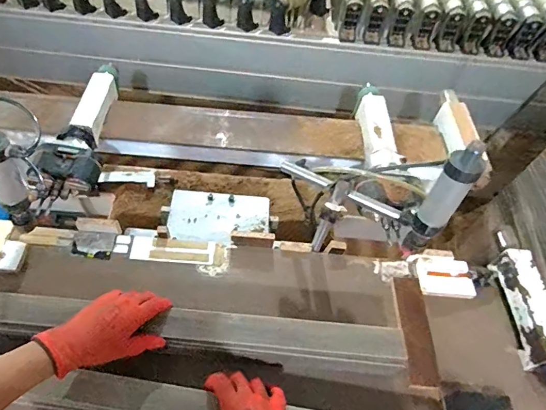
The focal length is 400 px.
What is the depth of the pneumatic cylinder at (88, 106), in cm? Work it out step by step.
Edges: (114, 67), (72, 143)
Physical size ≈ 21.8 cm
Size in the image = √((114 - 72)² + (143 - 67)²) = 87 px
Distance from the camera = focal length × physical size / size in the image = 400 × 21.8 / 87 = 100.2 cm
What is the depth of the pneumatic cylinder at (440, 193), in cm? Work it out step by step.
Edges: (480, 141), (404, 255)
Physical size ≈ 21.5 cm
Size in the image = √((480 - 404)² + (255 - 141)²) = 137 px
Distance from the camera = focal length × physical size / size in the image = 400 × 21.5 / 137 = 62.8 cm
